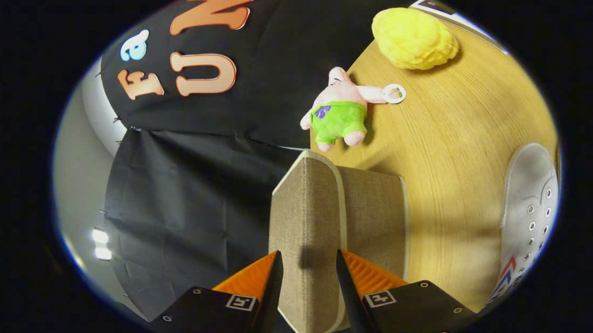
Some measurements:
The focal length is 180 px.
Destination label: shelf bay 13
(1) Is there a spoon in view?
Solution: No, there is not.
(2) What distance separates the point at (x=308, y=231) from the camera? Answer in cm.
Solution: 15.4
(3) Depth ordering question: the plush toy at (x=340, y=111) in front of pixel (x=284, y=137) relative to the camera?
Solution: yes
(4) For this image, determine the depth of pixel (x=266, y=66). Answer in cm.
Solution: 56.6
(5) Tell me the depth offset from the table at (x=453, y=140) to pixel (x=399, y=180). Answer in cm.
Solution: 8.3
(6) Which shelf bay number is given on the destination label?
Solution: Shelf bay 13.
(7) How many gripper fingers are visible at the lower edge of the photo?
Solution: Two gripper fingers are visible.
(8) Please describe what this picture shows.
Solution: A gripper with two orange-tipped fingers is positioned over a beige fabric object on a wooden surface, with a pink and green plush toy, a bumpy yellow item, a light-coloured shoe and a black backdrop bearing letters nearby.
